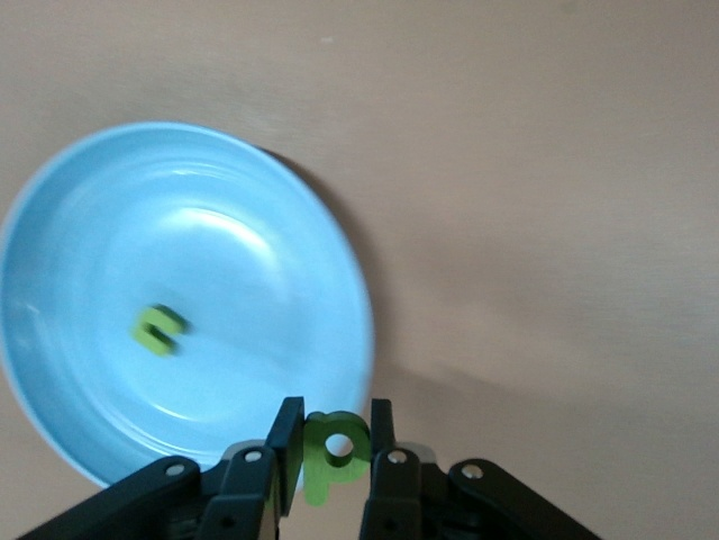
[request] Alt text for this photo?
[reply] A black gripper holds a green letter-shaped piece beside a blue plate with another green piece on it.
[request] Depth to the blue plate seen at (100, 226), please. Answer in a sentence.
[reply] The distance between the lens and the blue plate seen at (100, 226) is 9.0 in.
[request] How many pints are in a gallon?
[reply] Eight pints
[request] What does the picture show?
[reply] A robot gripper grasps a green letter-like piece near a light blue plate, which holds another small green piece, on a beige surface.
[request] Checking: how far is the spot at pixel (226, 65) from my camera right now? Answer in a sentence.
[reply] The range from the camera to the spot at pixel (226, 65) is 8.5 in.
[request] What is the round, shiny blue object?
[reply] A plate
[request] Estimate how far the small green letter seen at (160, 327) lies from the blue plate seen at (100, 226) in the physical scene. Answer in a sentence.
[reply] As the crow flies, the blue plate seen at (100, 226) to the small green letter seen at (160, 327) is 2.4 in.
